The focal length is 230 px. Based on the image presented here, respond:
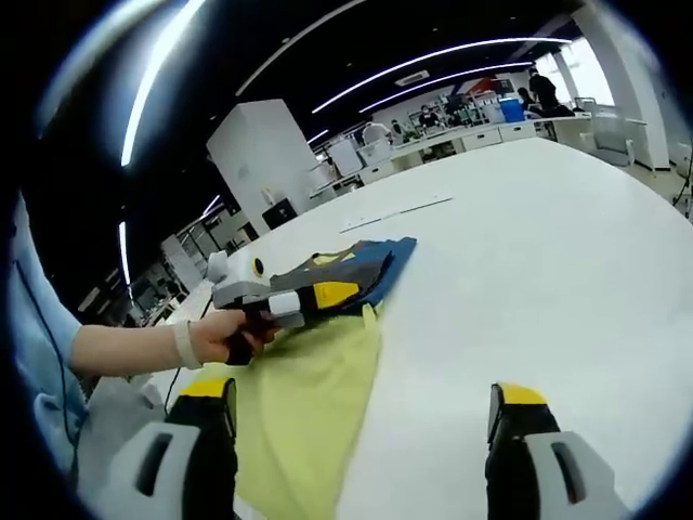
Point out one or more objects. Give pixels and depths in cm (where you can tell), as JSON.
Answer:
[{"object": "soft yellow-and-blue cloth garment", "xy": [325, 358], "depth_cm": 21.5}, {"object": "broad white table", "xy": [541, 260], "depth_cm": 17.7}, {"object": "light blue sleeve", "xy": [39, 347]}]

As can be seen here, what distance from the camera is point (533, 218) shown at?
236 mm

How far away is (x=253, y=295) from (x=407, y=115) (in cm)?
669.0

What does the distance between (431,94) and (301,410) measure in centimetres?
695.8

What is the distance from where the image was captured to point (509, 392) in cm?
7.7

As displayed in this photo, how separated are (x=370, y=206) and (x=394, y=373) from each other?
0.573m

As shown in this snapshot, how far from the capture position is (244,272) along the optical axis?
0.811 ft

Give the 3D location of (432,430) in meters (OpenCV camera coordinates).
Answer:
(0.047, 0.098, 0.116)

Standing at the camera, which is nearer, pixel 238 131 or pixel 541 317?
pixel 541 317

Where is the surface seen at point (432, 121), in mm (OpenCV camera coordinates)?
(1606, -3348, 3970)

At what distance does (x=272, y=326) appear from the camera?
248 millimetres

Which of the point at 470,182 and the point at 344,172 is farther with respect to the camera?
the point at 344,172

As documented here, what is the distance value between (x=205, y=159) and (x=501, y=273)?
4.664m

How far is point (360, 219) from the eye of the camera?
598 millimetres

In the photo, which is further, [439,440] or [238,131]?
[238,131]

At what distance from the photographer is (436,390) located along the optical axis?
0.140 m

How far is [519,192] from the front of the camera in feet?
1.019

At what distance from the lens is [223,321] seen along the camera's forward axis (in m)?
0.224
